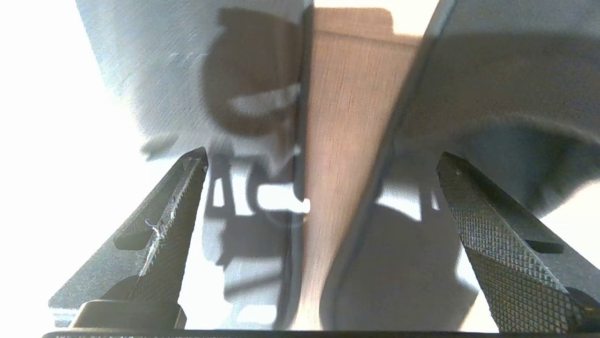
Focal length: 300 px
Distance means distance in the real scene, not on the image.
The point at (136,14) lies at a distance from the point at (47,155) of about 89 millimetres.
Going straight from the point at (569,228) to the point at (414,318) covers 103 millimetres.
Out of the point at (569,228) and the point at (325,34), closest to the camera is the point at (325,34).
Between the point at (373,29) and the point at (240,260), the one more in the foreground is the point at (373,29).
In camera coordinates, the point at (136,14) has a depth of 145 millimetres.
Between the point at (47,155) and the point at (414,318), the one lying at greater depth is the point at (414,318).
